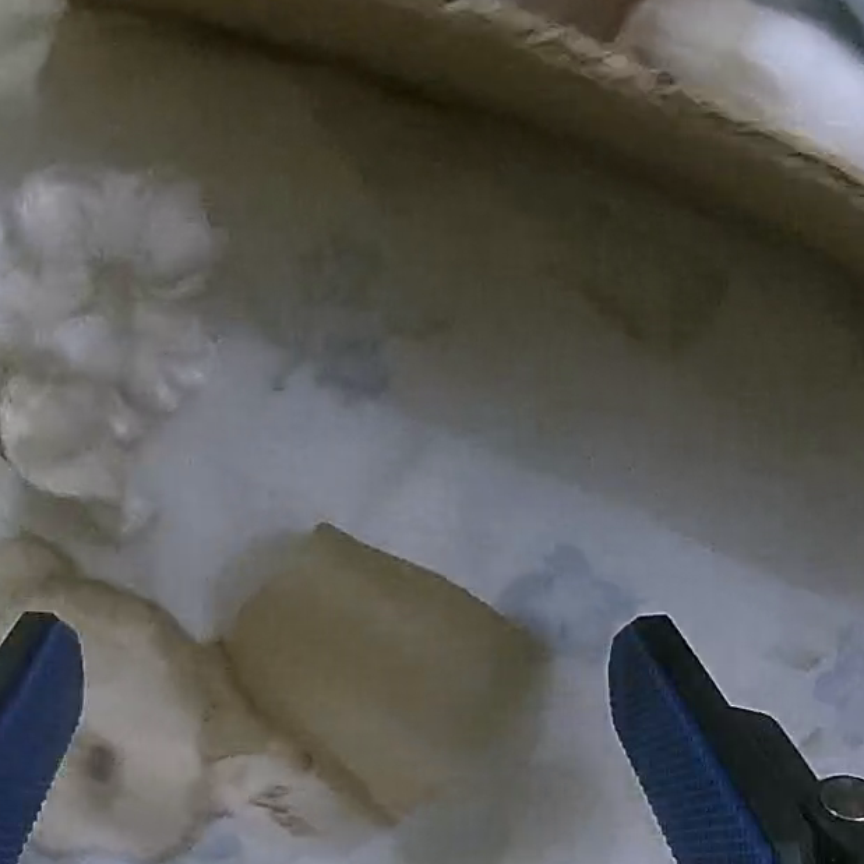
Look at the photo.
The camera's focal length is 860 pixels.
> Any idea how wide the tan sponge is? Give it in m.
The estimated width of the tan sponge is 0.047 metres.
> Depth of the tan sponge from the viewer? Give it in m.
The tan sponge appears at a camera distance of 0.132 metres.
